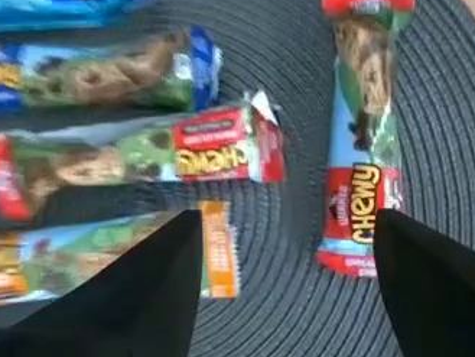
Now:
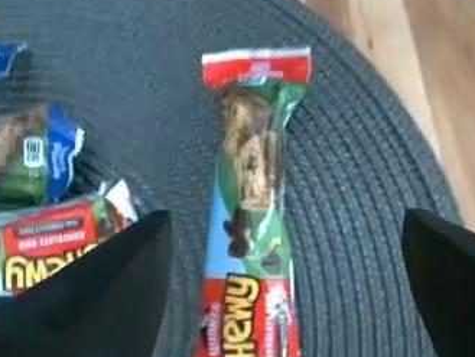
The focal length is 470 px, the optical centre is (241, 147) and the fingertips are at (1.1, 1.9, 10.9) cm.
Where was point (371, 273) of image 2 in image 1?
[456, 167]
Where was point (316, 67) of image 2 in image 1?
out of view
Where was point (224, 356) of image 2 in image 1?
[352, 225]
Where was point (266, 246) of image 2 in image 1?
[384, 142]
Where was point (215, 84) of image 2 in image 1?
[334, 9]
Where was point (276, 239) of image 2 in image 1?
[391, 137]
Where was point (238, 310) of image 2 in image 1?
[364, 190]
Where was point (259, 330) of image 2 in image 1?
[379, 205]
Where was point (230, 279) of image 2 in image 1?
[356, 167]
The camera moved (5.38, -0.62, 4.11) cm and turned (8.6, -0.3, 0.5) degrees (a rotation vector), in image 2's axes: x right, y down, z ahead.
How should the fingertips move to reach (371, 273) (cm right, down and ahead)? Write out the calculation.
Match in image 1: (456, 167)
Lens distortion: small
With the camera's turn undone = (456, 167) rotated by (-8.6, 0.3, -0.5) degrees = (463, 237)
Parallax in x = 463 - 371 = 92 px
Pixels from centre = 463 - 241 = 222 px
Depth = (focal length * move right - pixels from centre * move ahead) / parallax = (470 * 5.38 - 222 * 4.11) / 92 = (2528.6 - 912.42) / 92 = 1616.18 / 92 = 17.6 cm
Right of the camera = (x - centre x) * depth / focal length = (371 - 241) * 17.6 / 470 = 4.9 cm
Down from the camera = (y - centre y) * depth / focal length = (273 - 147) * 17.6 / 470 = 4.7 cm
Offset = (right, down, depth) - fingertips = (4.9, 4.7, 17.6) - (1.1, 1.9, 10.9) = (3.8, 2.8, 6.7) cm
Between the fingers? no
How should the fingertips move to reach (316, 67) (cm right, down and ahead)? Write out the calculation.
Match in image 1: out of view, so can't triangulate
Depth ~ 20.3 cm
Right of the camera = (x - centre x) * depth / focal length = (316 - 241) * 20.3 / 470 = 3.2 cm
Down from the camera = (y - centre y) * depth / focal length = (67 - 147) * 20.3 / 470 = -3.5 cm
Offset = (right, down, depth) - fingertips = (3.2, -3.5, 20.3) - (1.1, 1.9, 10.9) = (2.1, -5.4, 9.4) cm
Between the fingers? no
